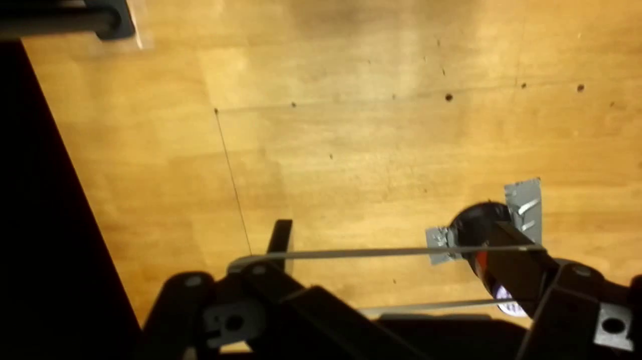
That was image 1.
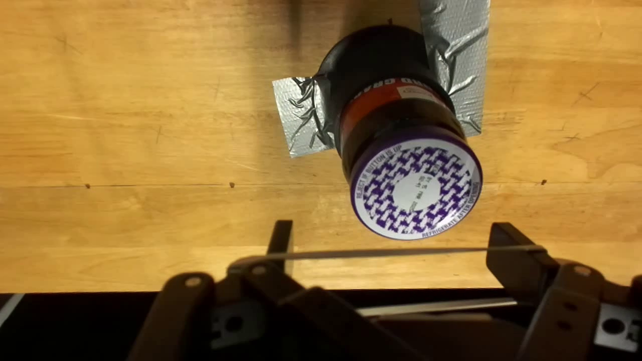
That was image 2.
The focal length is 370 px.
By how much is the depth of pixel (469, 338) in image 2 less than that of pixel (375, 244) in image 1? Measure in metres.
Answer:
0.474 m
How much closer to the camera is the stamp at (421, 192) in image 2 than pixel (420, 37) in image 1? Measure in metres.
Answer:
0.247 m
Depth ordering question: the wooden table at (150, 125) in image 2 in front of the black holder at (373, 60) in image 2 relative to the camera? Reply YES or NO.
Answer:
NO
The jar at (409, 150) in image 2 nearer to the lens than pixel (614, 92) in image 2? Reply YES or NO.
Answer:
YES
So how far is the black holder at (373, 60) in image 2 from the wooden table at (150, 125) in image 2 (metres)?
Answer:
0.195 m
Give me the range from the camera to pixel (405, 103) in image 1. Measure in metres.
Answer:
0.468 m
